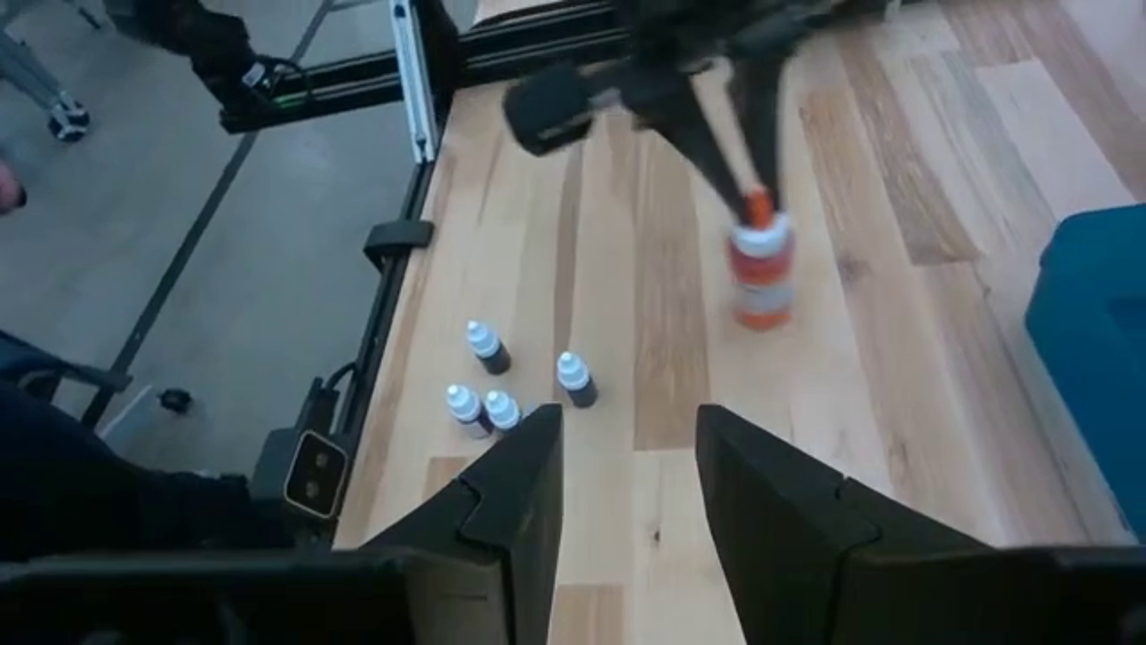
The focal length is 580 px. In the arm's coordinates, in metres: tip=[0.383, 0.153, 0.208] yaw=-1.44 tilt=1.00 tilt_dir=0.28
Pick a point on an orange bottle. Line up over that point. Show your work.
Orange bottle: pixel (761, 242)
Spot straight below the gripper: (694, 621)
Offset right in the picture ~ 0.055 m
Offset up in the picture ~ 0.152 m
Picture right, in the arm's axes = (cos(yaw), sin(yaw)) = (cos(-1.44), sin(-1.44)) = (0.130, -0.991)
Picture up, in the arm's axes = (-sin(yaw), cos(yaw)) = (0.991, 0.130)
Move = offset right * picture right + offset up * picture up = 0.055 * (0.130, -0.991) + 0.152 * (0.991, 0.130) = (0.158, -0.035) m
Goal = tip + move = (0.383, 0.153) + (0.158, -0.035) = (0.541, 0.118) m
Length of the move = sqrt(0.158**2 + (-0.035)**2) = 0.162 m
Lined up before moving (within 0.02 m)? 0.162 >= 0.02, so no
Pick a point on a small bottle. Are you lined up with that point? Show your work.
Small bottle: pixel (487, 346)
Spot straight below the gripper: (694, 621)
Offset right in the picture ~ -0.110 m
Offset up in the picture ~ 0.157 m
Picture right, in the arm's axes = (cos(yaw), sin(yaw)) = (cos(-1.44), sin(-1.44)) = (0.130, -0.991)
Picture up, in the arm's axes = (-sin(yaw), cos(yaw)) = (0.991, 0.130)
Move = offset right * picture right + offset up * picture up = -0.110 * (0.130, -0.991) + 0.157 * (0.991, 0.130) = (0.141, 0.129) m
Goal = tip + move = (0.383, 0.153) + (0.141, 0.129) = (0.524, 0.282) m
Length of the move = sqrt(0.141**2 + 0.129**2) = 0.191 m
Lined up (within 0.02 m)? 0.191 >= 0.02, so no
